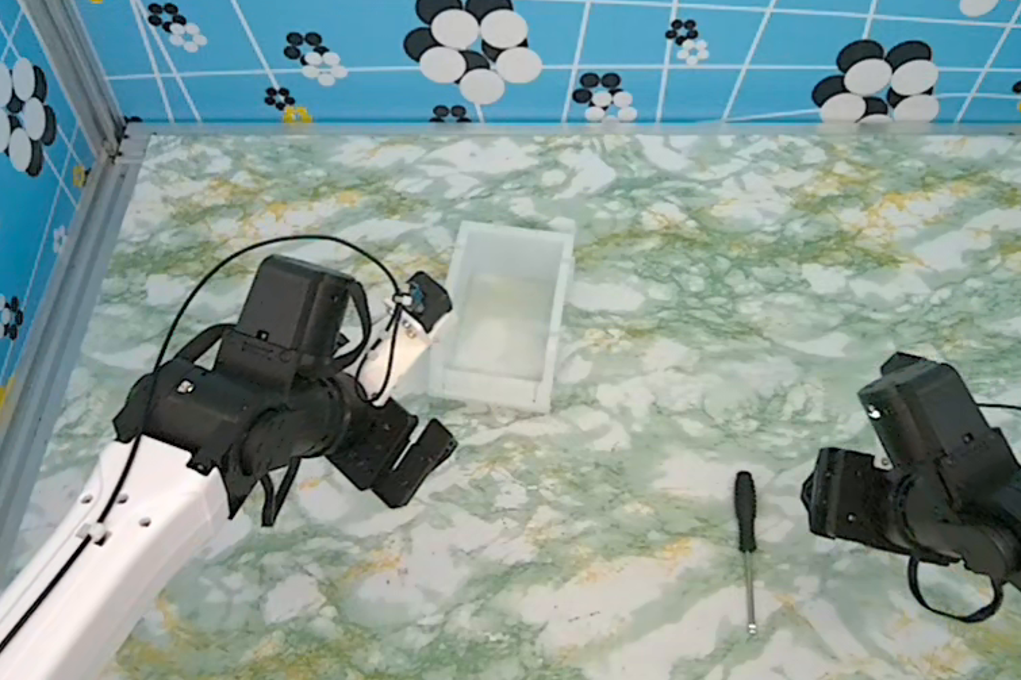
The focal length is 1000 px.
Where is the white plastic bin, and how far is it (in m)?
(509, 281), 1.078 m
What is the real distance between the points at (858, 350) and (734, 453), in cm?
18.6
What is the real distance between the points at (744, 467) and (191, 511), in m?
0.588
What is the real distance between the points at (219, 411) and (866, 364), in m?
0.704
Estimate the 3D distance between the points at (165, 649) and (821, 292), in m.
0.725
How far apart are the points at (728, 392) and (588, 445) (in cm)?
15.6
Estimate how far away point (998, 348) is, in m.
1.029
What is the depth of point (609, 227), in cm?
113.3
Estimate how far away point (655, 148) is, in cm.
121.7
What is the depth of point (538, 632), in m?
0.853
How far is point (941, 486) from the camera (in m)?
0.639
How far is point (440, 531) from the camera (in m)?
0.910
